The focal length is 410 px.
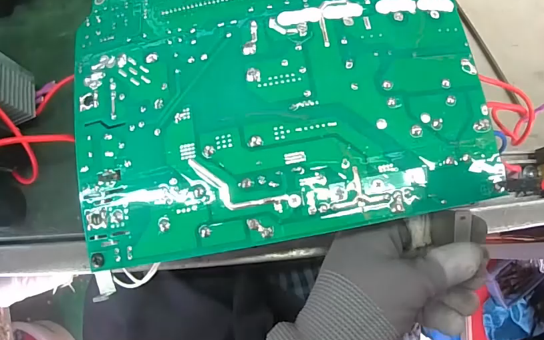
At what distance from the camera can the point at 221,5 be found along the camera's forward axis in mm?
220

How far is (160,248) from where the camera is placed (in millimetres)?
200

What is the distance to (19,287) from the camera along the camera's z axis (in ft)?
1.853

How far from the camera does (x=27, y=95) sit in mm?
239

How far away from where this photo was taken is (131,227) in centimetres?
20.2

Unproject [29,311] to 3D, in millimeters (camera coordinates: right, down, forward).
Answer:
(-691, 376, 949)

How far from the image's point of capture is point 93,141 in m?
0.210

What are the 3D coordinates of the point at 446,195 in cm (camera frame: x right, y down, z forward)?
(8.9, 1.2, 19.5)

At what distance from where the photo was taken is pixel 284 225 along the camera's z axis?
19.7 cm

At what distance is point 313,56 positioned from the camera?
0.211 m

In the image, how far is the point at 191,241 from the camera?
0.199 m

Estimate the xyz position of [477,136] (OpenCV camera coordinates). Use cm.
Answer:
(10.9, -1.9, 19.9)
